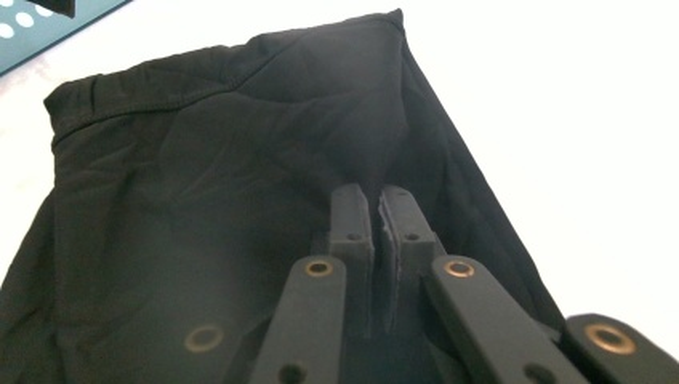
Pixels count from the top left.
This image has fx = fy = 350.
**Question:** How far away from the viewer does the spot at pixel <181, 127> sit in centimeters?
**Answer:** 16.3 centimetres, roughly.

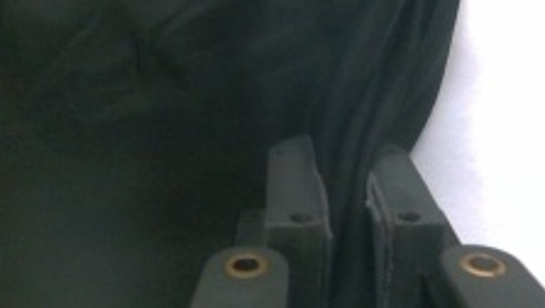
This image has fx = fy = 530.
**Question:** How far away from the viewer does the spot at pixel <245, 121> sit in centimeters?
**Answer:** 13.1 centimetres, roughly.

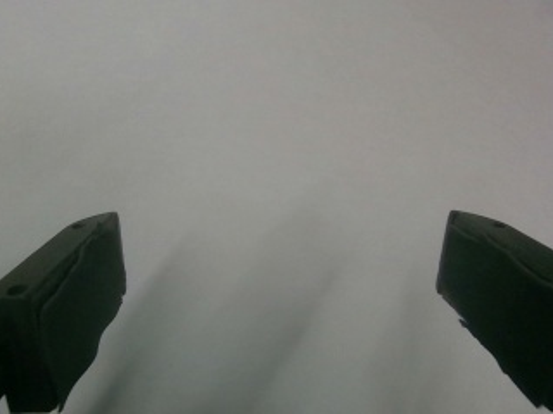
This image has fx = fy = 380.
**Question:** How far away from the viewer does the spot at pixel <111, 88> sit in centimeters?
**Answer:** 15.4 centimetres, roughly.

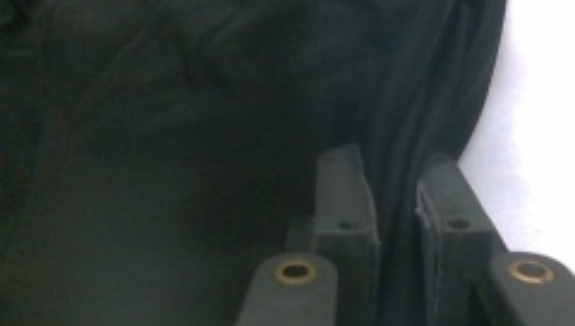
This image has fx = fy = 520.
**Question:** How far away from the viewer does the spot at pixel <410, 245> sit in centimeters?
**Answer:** 9.4 centimetres, roughly.

